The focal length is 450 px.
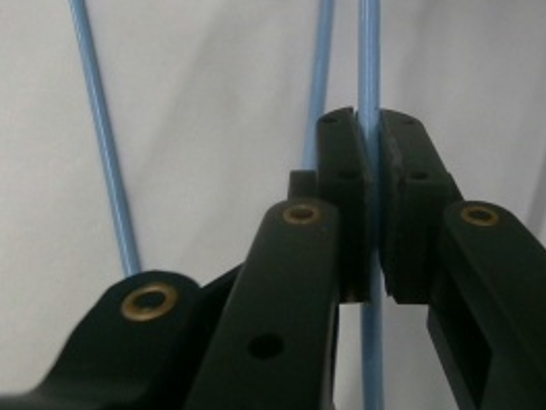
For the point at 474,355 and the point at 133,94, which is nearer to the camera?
the point at 474,355

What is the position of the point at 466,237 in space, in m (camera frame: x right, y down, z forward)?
(0.032, 0.005, 0.071)

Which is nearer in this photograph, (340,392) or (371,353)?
(371,353)

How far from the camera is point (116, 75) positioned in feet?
0.56

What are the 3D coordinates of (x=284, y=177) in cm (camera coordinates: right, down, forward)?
(0.4, -0.9, 15.0)

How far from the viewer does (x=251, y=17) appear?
0.17 meters

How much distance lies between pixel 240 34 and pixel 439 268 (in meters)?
0.12

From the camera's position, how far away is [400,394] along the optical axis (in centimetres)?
13.0

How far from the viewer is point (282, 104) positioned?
0.16 metres

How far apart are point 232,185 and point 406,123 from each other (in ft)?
0.22

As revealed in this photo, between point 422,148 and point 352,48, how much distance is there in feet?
0.25

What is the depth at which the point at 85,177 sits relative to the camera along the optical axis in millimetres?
162

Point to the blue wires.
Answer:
(98, 119)

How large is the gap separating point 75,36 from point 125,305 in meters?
0.14

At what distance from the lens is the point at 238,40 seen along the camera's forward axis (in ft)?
0.54

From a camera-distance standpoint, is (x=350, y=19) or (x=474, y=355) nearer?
(x=474, y=355)

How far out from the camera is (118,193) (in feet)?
0.52

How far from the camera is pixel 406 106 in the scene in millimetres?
149
